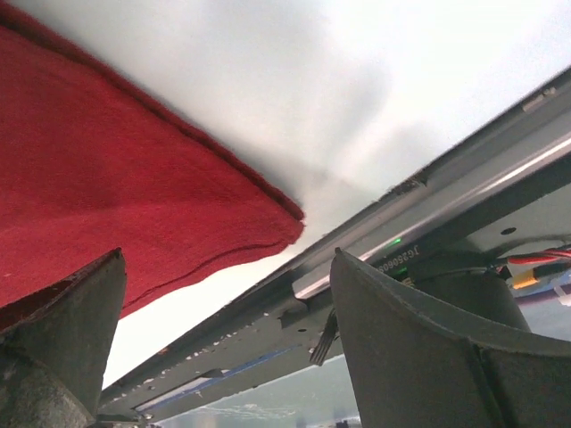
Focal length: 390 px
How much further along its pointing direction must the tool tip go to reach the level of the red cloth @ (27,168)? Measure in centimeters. 1.6 centimeters from the fingertips.
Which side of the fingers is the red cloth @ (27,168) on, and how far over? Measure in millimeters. About 70 millimeters left.
